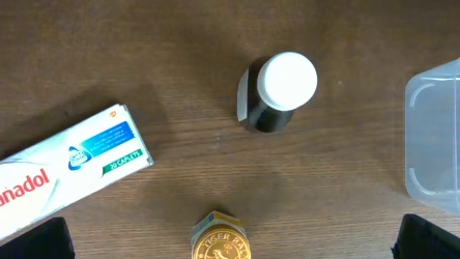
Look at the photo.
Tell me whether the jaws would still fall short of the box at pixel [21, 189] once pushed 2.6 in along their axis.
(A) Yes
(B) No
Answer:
(A) Yes
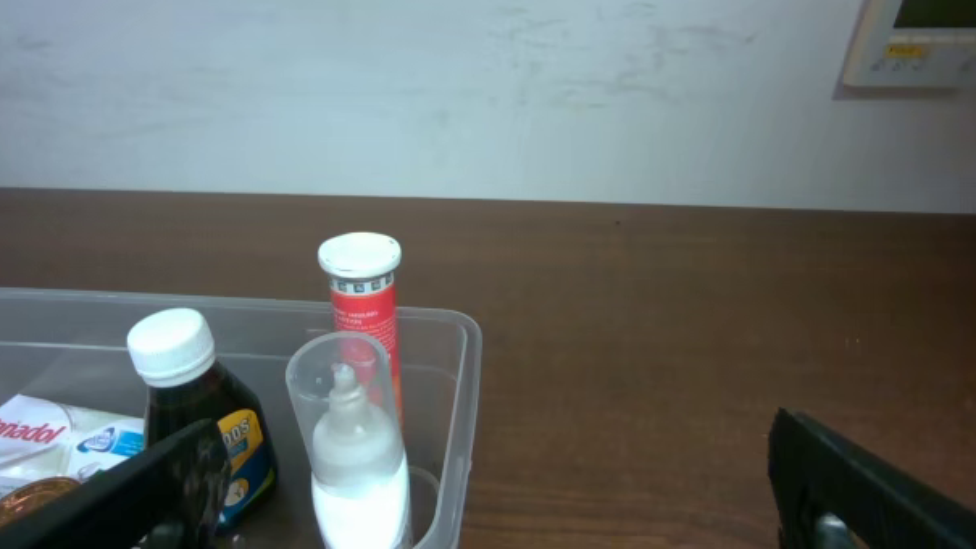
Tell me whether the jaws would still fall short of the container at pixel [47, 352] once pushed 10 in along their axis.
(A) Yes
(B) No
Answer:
(B) No
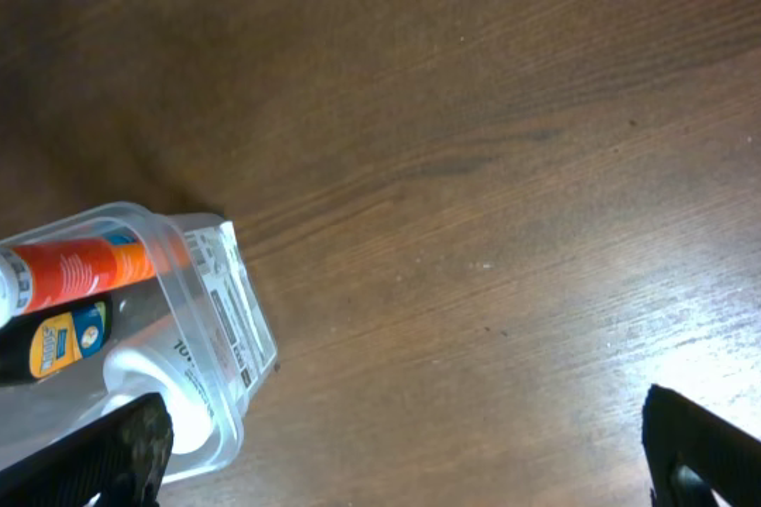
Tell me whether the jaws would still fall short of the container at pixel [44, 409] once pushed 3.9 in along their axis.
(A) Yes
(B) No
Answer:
(A) Yes
